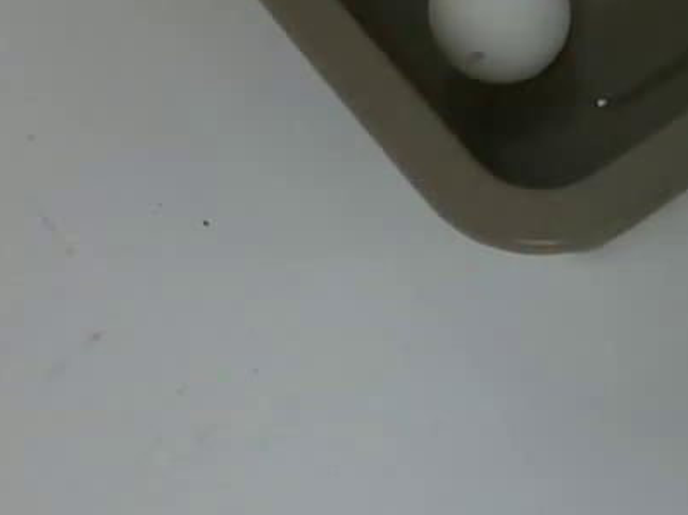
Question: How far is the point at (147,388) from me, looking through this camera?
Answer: The range from the camera to the point at (147,388) is 44 centimeters.

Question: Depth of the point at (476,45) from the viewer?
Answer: In camera coordinates, the point at (476,45) has a depth of 43 centimeters.

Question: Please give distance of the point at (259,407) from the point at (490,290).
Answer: The real-world distance between the point at (259,407) and the point at (490,290) is approximately 7 centimeters.

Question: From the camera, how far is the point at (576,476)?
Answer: Along the camera's viewing axis, the point at (576,476) is 40 centimeters out.

